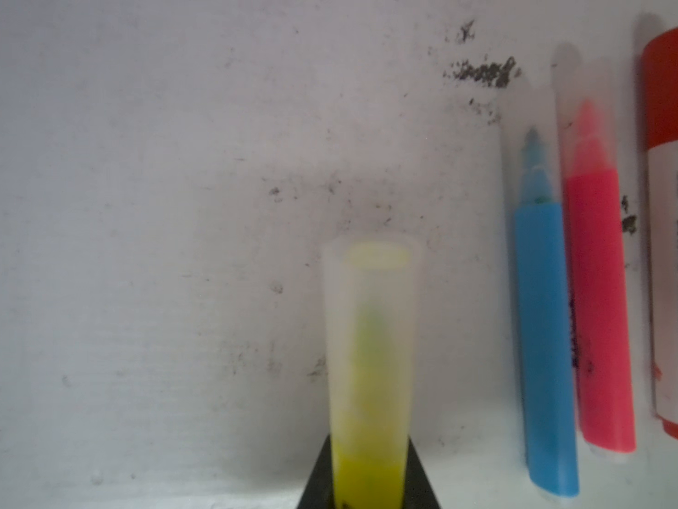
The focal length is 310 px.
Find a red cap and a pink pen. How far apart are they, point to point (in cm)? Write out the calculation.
Red cap: at (673, 52), depth ≈ 11.2 cm
Pink pen: at (593, 226), depth ≈ 10.6 cm
Difference in the image plane ≈ 6.9 cm
Depth difference = 11.2 − 10.6 = 0.6 cm
Straight-line distance = √(difference in the image plane² + depth difference²) = √(6.9² + 0.6²) = 6.9 cm
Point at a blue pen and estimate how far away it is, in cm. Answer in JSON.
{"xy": [526, 106], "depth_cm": 11.2}
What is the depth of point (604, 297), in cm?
10.6
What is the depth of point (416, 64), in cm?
10.6
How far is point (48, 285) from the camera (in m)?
0.086
